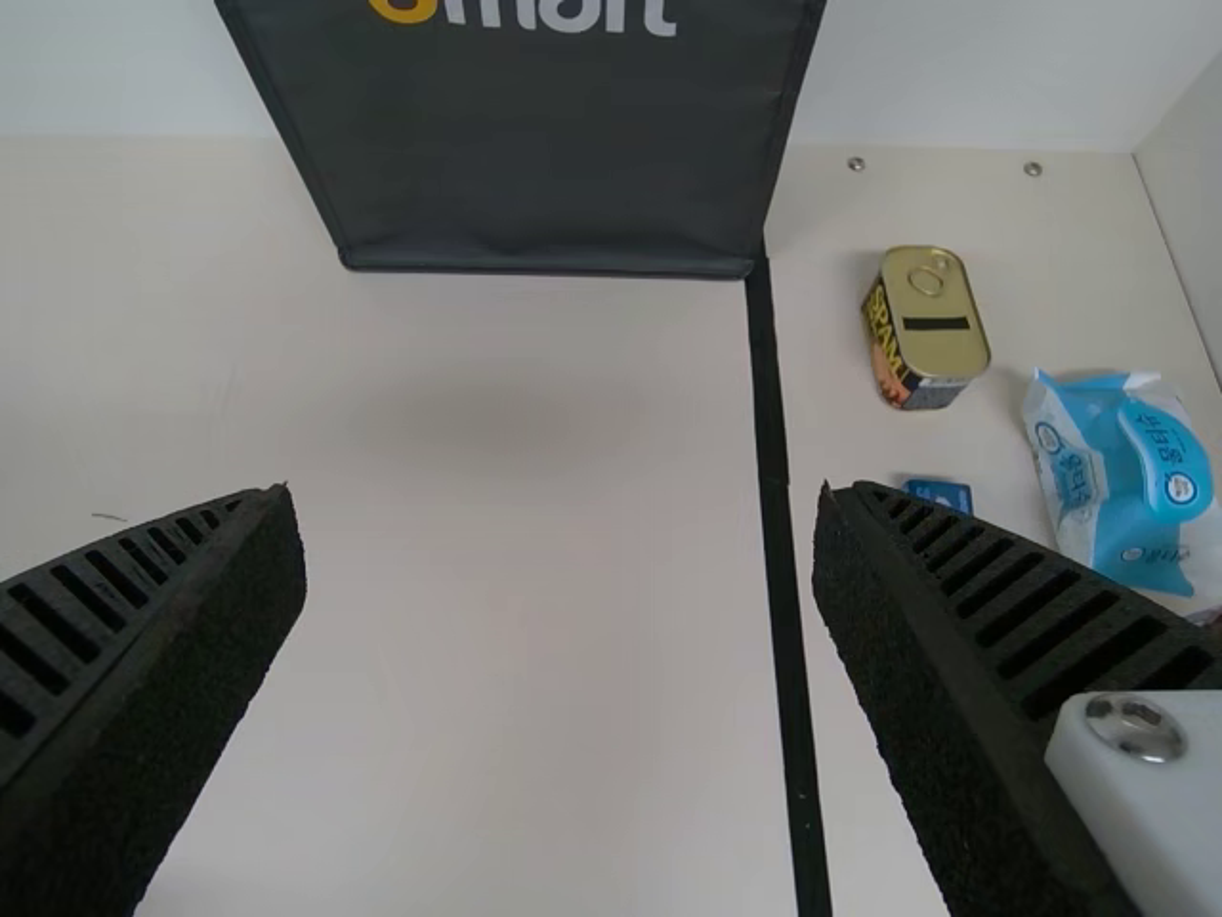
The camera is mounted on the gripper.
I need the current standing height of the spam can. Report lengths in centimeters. 4.4 centimeters
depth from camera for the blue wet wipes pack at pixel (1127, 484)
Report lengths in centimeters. 41.5 centimeters
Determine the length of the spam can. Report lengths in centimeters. 11.1 centimeters
